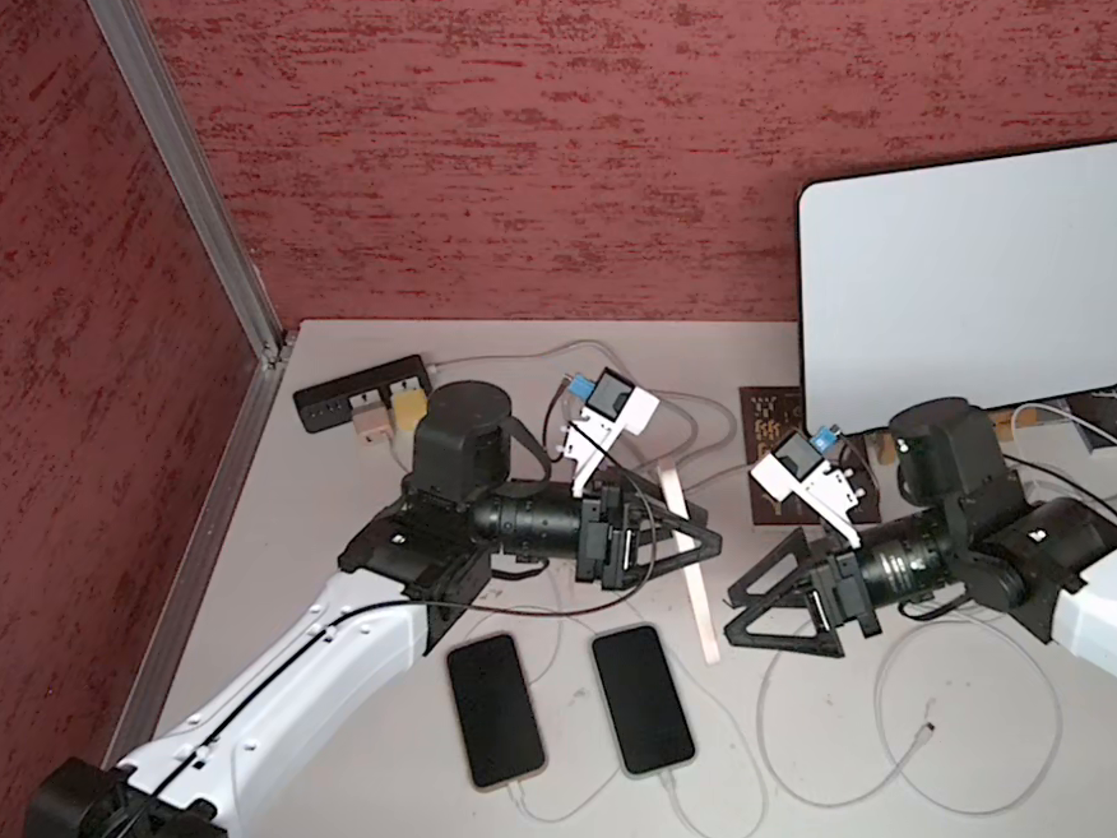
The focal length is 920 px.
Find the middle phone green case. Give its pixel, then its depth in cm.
(640, 688), 91.5 cm
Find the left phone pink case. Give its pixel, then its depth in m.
(489, 684), 0.928 m
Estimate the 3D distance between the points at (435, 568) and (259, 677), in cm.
12.6
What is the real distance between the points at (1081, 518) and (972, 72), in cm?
58.5
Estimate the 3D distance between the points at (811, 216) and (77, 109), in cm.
71.7
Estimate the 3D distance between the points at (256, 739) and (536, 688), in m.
0.477
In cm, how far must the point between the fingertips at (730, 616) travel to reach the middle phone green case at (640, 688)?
27.2
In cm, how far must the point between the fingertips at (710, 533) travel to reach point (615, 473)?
8.7
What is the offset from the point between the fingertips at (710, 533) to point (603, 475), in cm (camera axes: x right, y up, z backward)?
-8.1, 4.4, -0.7
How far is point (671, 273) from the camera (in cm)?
119.2
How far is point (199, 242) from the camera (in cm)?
110.8
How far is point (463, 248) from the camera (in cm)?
115.9
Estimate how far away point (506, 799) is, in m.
0.855
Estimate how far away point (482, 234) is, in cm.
114.5
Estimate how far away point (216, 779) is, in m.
0.442
